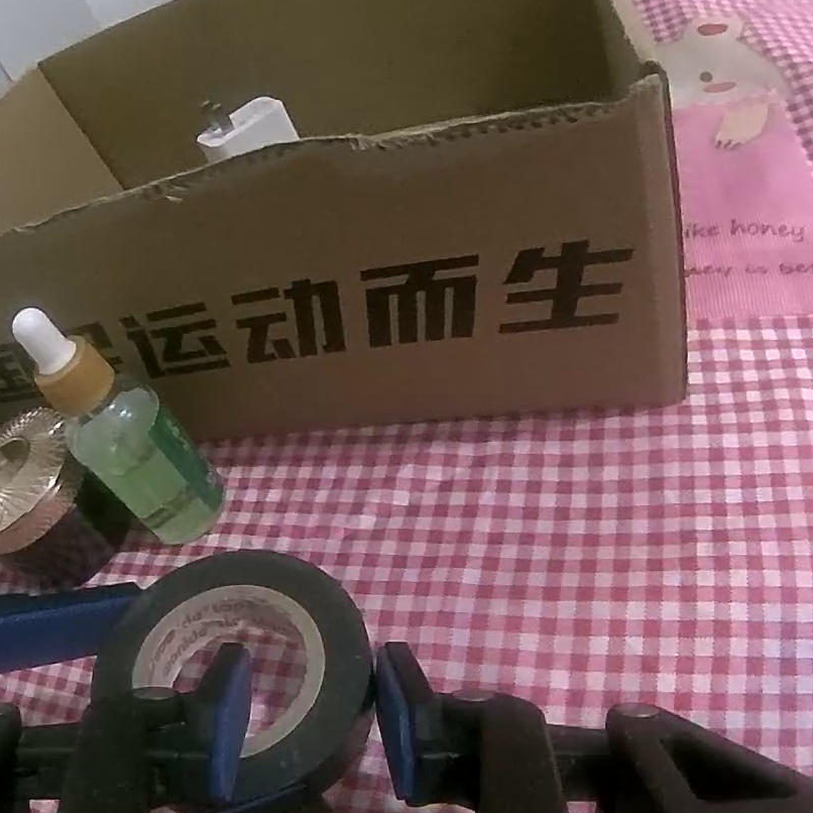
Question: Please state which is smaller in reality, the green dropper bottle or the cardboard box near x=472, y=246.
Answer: the green dropper bottle

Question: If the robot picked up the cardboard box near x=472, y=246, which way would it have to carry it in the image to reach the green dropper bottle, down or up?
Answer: down

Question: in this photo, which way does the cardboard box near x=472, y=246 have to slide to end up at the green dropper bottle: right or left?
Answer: left

